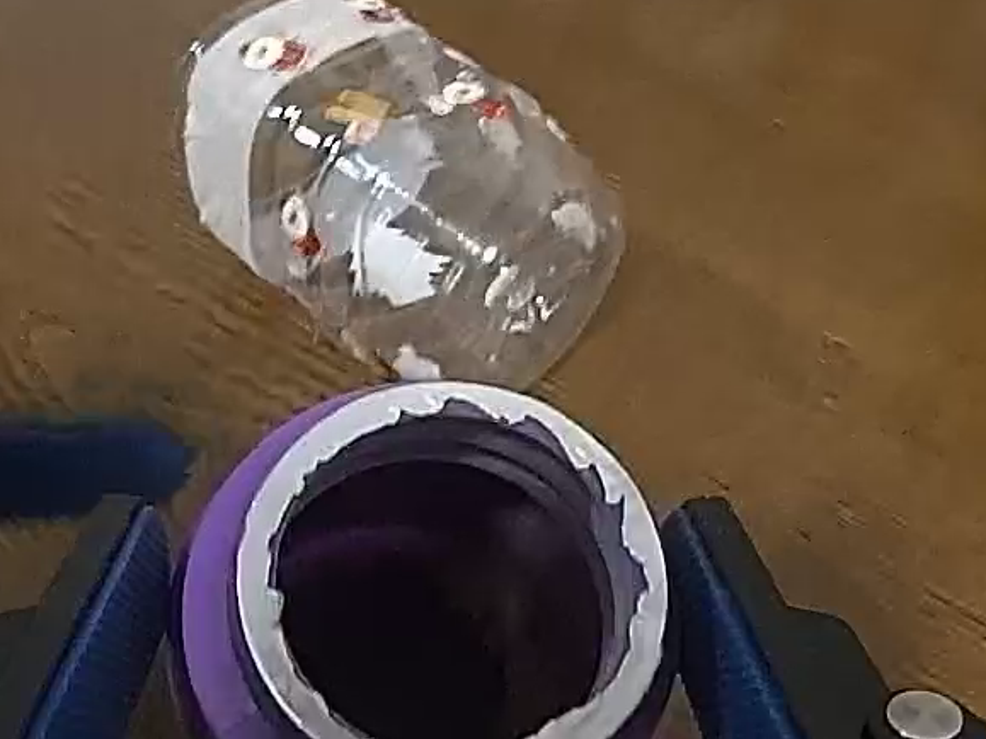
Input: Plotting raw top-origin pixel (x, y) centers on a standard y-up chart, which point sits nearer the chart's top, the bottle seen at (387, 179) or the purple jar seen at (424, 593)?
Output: the purple jar
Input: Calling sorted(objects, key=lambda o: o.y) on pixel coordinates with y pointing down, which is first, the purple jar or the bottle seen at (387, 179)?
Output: the bottle
